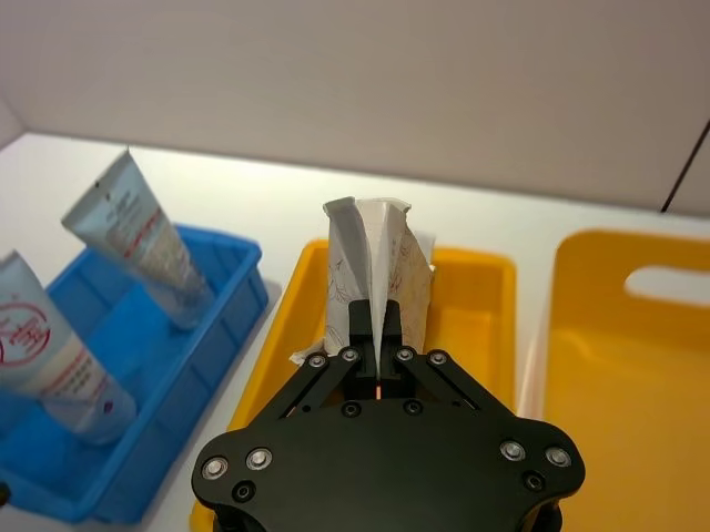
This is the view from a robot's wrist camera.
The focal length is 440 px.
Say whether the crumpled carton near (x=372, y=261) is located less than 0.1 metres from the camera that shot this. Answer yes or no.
no

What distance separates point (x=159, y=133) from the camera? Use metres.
0.665 metres from the camera.

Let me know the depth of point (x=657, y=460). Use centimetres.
I'd say 31.8 centimetres.

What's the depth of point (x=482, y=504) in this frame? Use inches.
Estimated at 3.9 inches.

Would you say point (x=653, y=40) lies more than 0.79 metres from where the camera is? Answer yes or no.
no

